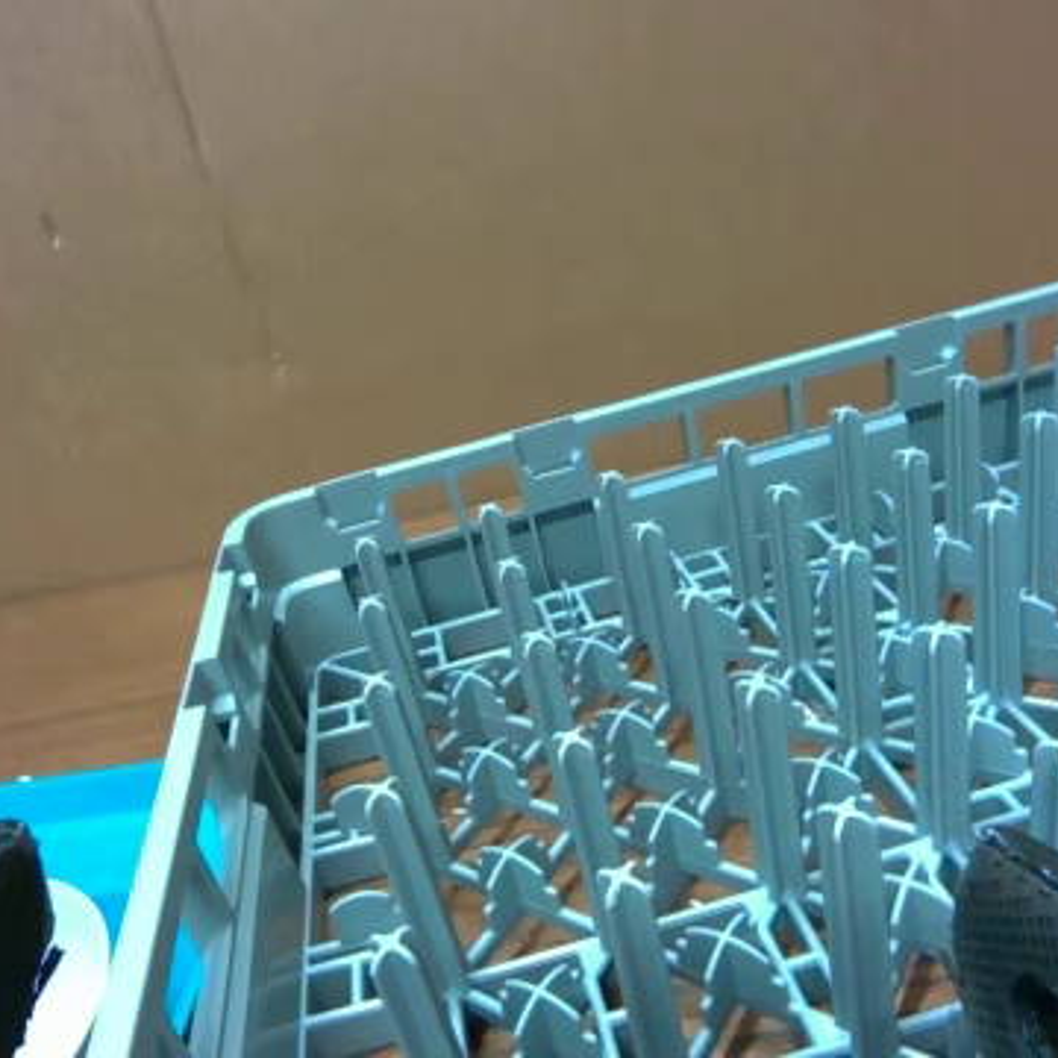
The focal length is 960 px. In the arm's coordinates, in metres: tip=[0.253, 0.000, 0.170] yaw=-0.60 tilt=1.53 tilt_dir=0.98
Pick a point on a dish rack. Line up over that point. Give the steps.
Dish rack: pixel (580, 818)
Going straight down, the gripper lands: below the picture
Gap right in the picture ≈ -0.005 m
Gap up in the picture ≈ 0.125 m
Picture right, in the arm's axes = (cos(yaw), sin(yaw)) = (cos(-0.60), sin(-0.60)) = (0.825, -0.565)
Picture up, in the arm's axes = (-sin(yaw), cos(yaw)) = (0.565, 0.825)
Move = gap right × picture right + gap up × picture up = -0.005 × (0.825, -0.565) + 0.125 × (0.565, 0.825) = (0.066, 0.106) m
Goal = tip + move = (0.253, 0.000) + (0.066, 0.106) = (0.319, 0.106) m
Length of the move = √(0.066² + 0.106²) = 0.125 m
Lined up before moving (within 0.02 m)? 0.125 ≥ 0.02, so no
